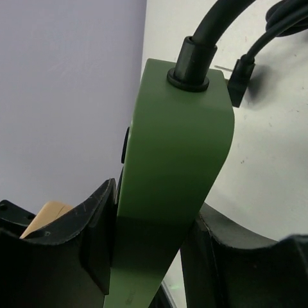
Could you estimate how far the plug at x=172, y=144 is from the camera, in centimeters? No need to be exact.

8 cm

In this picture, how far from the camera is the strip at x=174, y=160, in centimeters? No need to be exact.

8 cm

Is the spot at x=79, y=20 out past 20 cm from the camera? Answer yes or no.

yes

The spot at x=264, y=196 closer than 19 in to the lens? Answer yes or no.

yes

